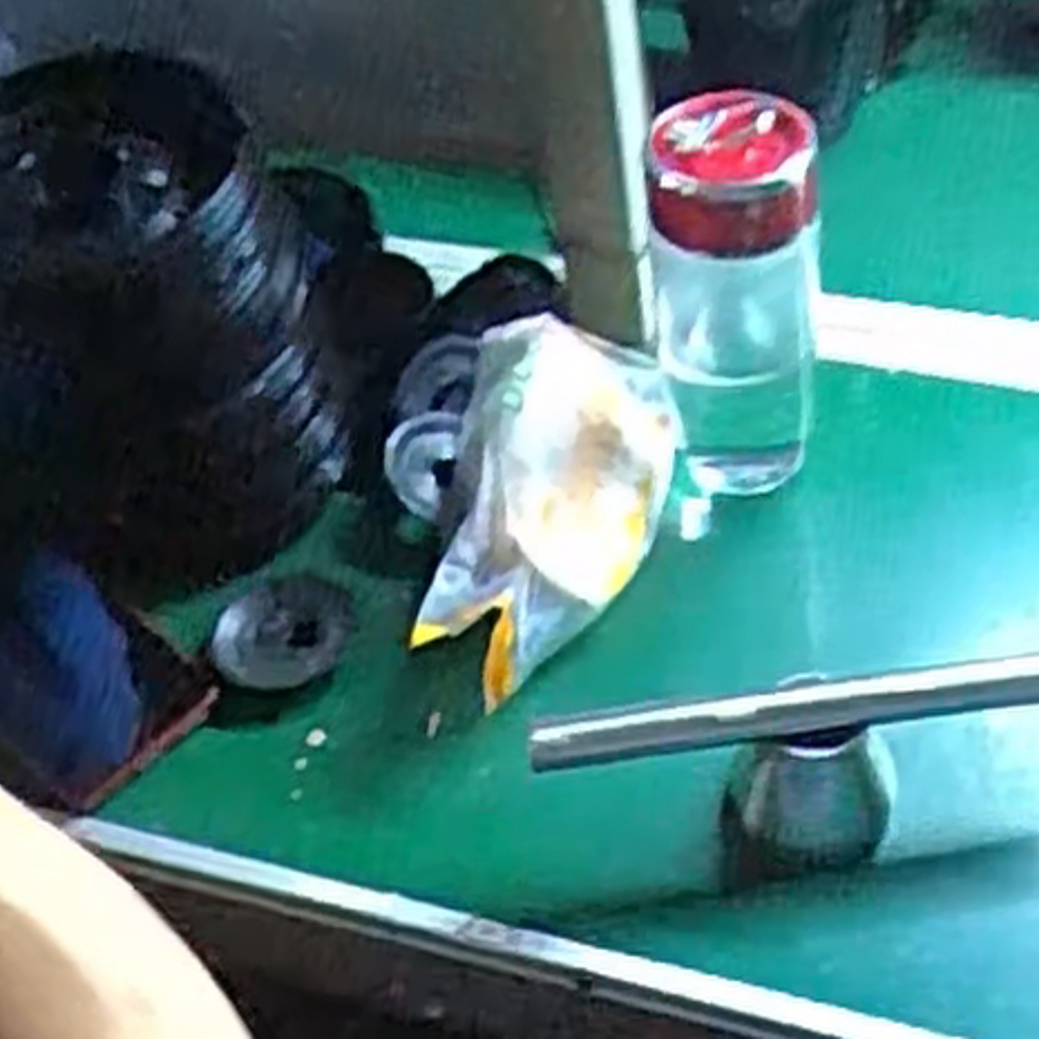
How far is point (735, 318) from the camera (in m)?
0.645
